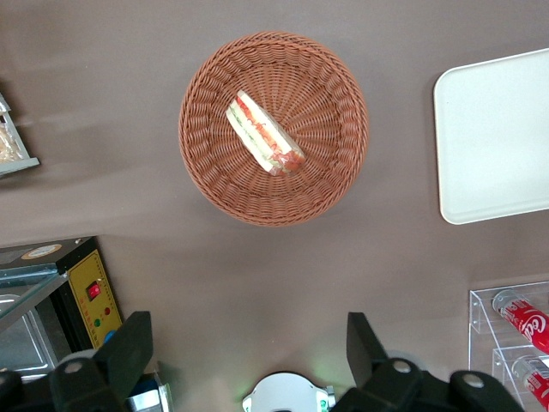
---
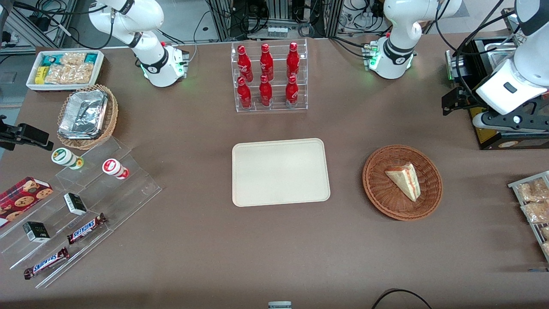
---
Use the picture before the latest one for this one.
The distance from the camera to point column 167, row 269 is 650 millimeters.
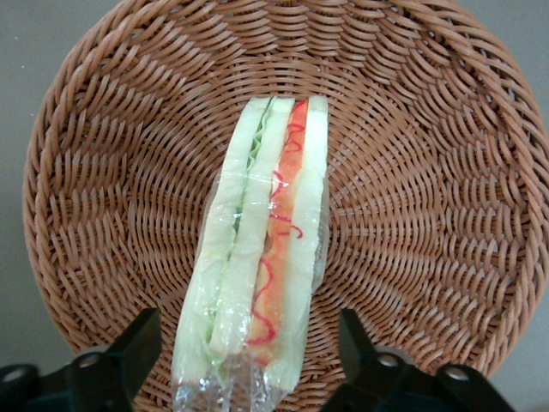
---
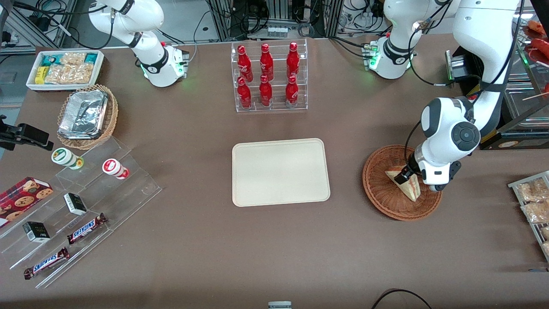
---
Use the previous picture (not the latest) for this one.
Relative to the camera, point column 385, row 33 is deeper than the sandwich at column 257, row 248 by 37 millimeters.
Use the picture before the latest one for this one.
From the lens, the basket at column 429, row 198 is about 215 millimeters away.
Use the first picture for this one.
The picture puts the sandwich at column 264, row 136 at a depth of 467 millimeters.
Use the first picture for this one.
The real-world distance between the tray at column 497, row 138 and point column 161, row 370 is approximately 802 millimeters.
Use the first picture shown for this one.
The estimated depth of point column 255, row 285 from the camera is 655 millimeters.
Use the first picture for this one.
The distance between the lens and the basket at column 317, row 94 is 532 millimeters.
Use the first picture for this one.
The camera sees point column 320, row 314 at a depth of 670 millimeters.
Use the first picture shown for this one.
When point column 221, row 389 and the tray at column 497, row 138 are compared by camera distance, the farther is point column 221, row 389.
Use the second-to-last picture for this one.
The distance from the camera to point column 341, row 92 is 206 millimeters.
